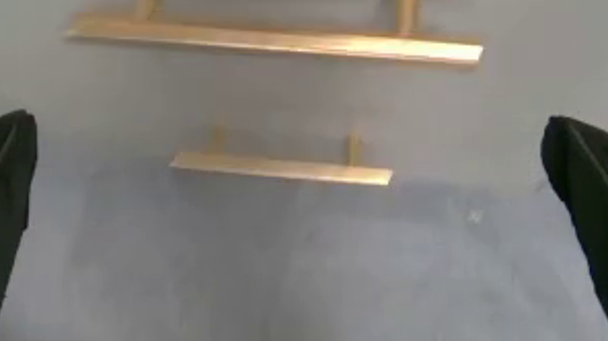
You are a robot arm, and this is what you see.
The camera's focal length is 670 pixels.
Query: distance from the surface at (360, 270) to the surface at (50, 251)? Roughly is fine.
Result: 29cm.
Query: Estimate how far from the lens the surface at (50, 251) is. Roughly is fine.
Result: 61cm.
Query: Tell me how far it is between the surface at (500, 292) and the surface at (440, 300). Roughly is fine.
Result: 5cm.
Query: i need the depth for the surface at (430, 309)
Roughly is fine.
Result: 60cm.
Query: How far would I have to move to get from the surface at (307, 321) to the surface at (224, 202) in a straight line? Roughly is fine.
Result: 13cm.
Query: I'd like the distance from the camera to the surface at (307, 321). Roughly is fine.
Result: 60cm.
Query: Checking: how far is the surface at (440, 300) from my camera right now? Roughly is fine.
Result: 61cm.
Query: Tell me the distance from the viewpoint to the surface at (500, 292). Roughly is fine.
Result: 61cm.
